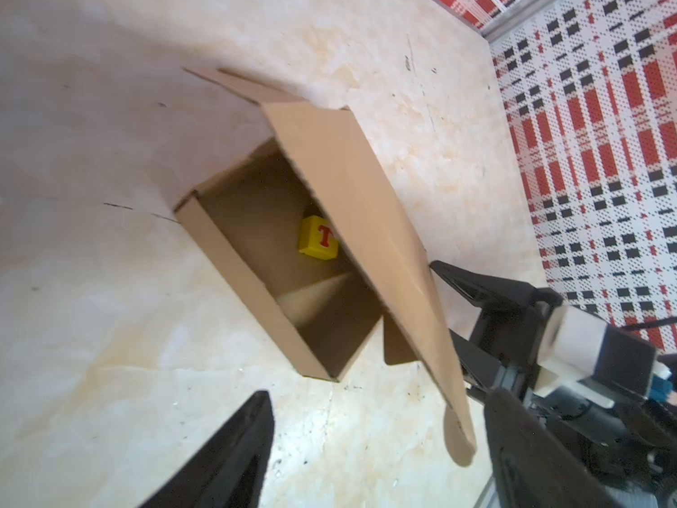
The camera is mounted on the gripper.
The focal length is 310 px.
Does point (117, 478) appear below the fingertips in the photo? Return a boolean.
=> True
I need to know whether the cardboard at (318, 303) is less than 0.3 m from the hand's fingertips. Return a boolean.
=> True
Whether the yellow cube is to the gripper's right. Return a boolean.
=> False
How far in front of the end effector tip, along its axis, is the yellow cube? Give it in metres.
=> Around 0.170 m
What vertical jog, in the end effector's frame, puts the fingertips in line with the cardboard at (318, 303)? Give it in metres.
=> 0.085 m down
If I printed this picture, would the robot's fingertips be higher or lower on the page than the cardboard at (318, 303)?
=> Lower
